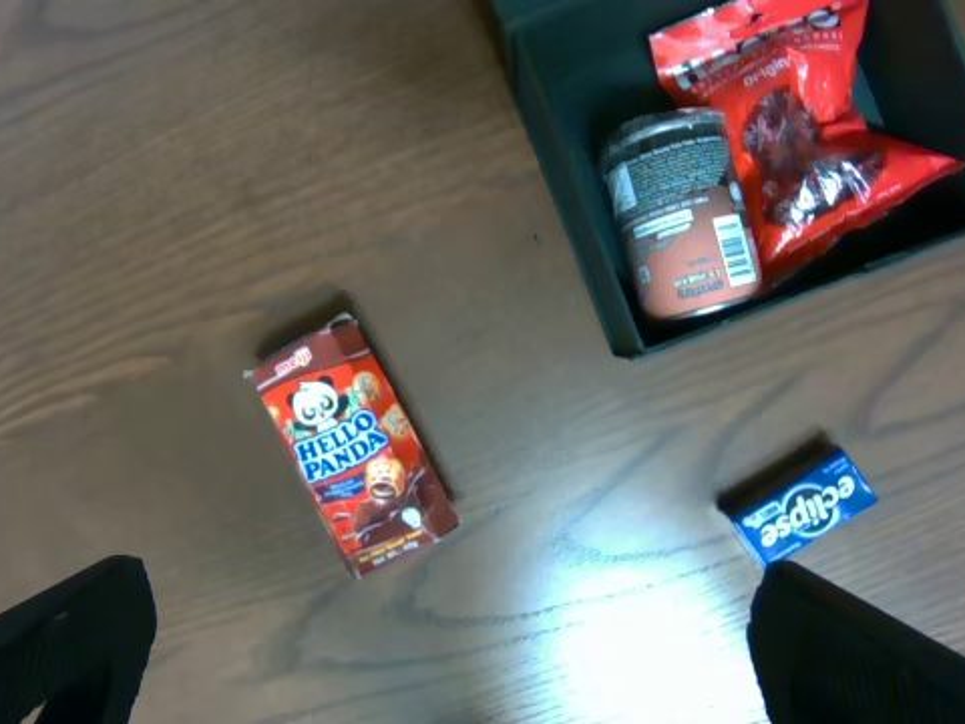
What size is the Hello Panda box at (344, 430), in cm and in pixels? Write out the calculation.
Physical span ≈ 14.2 cm
Opposite edges: (297, 340), (409, 552)
Apparent span = sqrt((409 - 297)^2 + (552 - 340)^2) = 240 px
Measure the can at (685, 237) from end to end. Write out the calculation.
Physical span ≈ 10.5 cm
Opposite edges: (655, 114), (704, 312)
Apparent span = sqrt((704 - 655)^2 + (312 - 114)^2) = 204 px
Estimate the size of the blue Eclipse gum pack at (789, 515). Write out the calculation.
Physical span ≈ 7.7 cm
Opposite edges: (744, 543), (859, 473)
Apparent span = sqrt((859 - 744)^2 + (543 - 473)^2) = 135 px
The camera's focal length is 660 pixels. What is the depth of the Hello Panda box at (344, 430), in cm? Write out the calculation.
Distance = focal length * physical span / apparent span = 660 * 14.2 / 240 = 39.0 cm
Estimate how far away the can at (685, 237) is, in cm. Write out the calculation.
Distance = focal length * physical span / apparent span = 660 * 10.5 / 204 = 34.0 cm
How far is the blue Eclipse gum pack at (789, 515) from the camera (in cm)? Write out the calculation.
Distance = focal length * physical span / apparent span = 660 * 7.7 / 135 = 37.6 cm
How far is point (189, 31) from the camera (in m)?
0.440
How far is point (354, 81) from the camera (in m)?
0.427
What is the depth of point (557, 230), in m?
0.414
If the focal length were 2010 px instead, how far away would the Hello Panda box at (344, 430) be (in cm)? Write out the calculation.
Distance = focal length * physical span / apparent span = 2010 * 14.2 / 240 = 118.9 cm
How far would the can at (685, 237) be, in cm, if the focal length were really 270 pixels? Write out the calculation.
Distance = focal length * physical span / apparent span = 270 * 10.5 / 204 = 13.9 cm
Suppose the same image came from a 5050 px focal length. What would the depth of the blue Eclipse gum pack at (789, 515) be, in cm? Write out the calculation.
Distance = focal length * physical span / apparent span = 5050 * 7.7 / 135 = 288.0 cm
